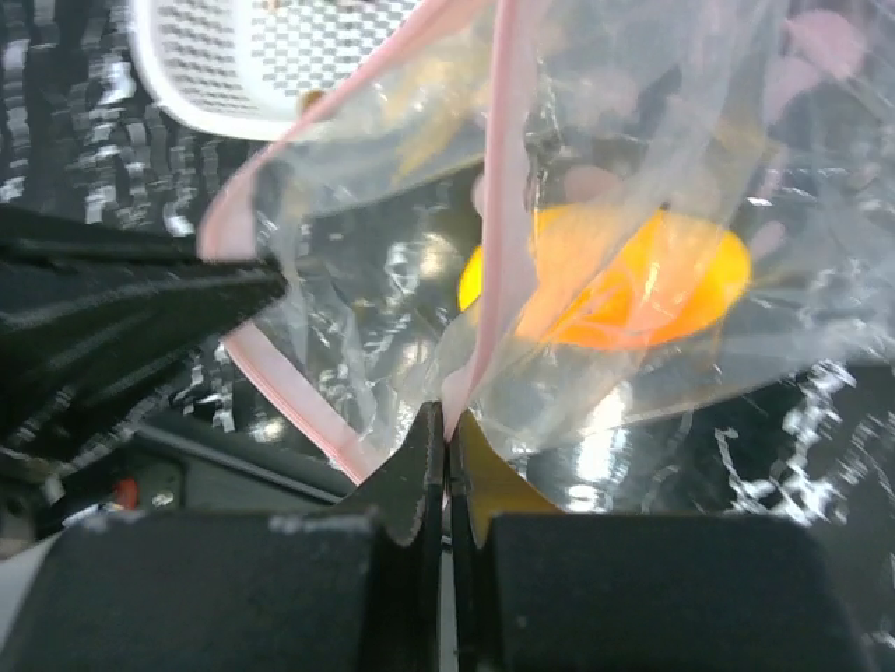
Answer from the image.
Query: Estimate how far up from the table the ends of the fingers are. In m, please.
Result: around 0.269 m
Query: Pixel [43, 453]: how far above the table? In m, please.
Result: around 0.306 m
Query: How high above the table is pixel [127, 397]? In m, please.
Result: around 0.288 m
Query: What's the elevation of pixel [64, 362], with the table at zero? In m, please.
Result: around 0.307 m
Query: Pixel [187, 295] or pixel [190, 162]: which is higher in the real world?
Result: pixel [187, 295]
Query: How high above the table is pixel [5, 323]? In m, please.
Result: around 0.324 m
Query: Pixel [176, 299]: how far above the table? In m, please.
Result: around 0.290 m
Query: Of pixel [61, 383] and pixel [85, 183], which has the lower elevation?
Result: pixel [85, 183]
